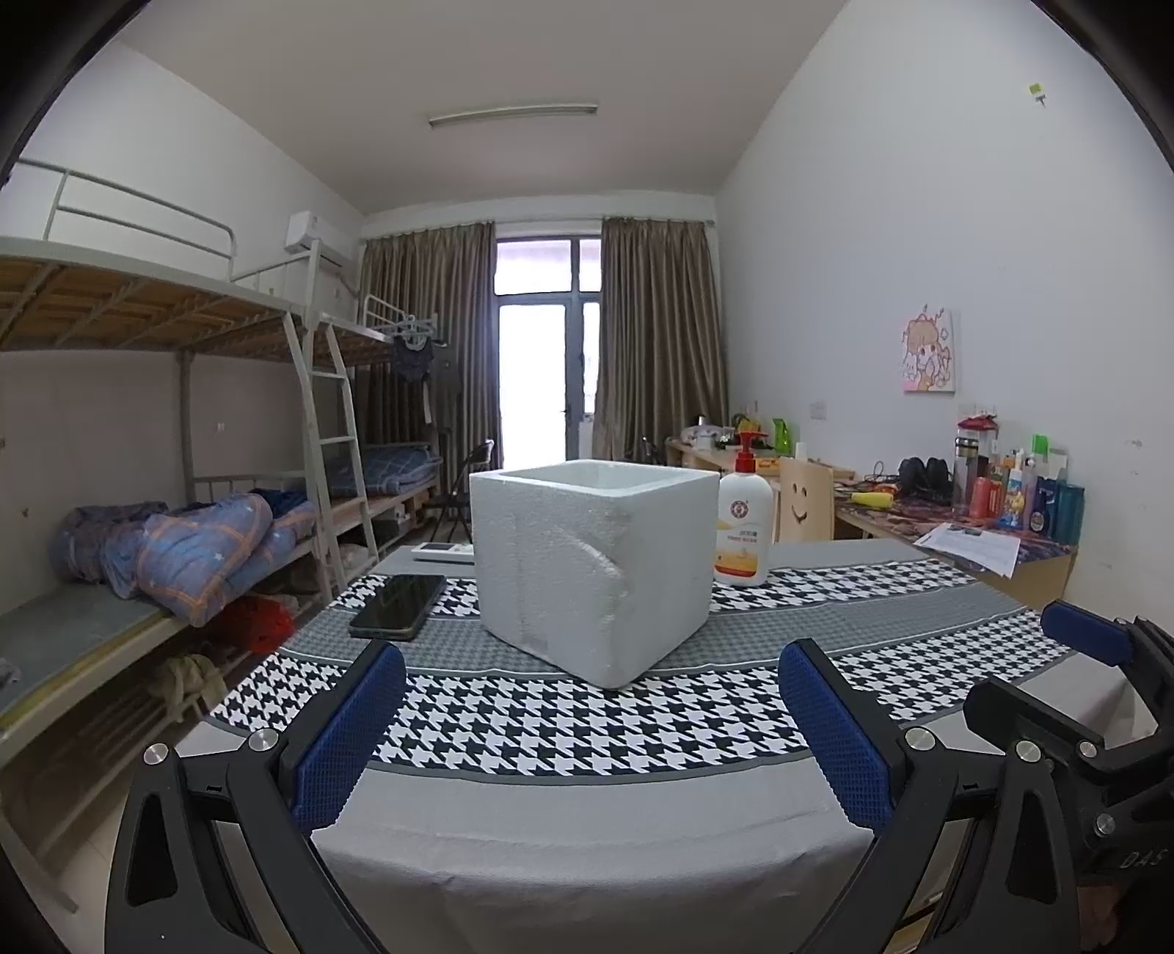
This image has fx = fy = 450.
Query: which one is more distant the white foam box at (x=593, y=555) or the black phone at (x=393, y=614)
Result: The black phone.
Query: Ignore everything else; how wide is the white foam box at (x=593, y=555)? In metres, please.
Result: 0.229 metres.
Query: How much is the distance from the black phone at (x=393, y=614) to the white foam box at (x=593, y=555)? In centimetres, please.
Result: 25.7 centimetres.
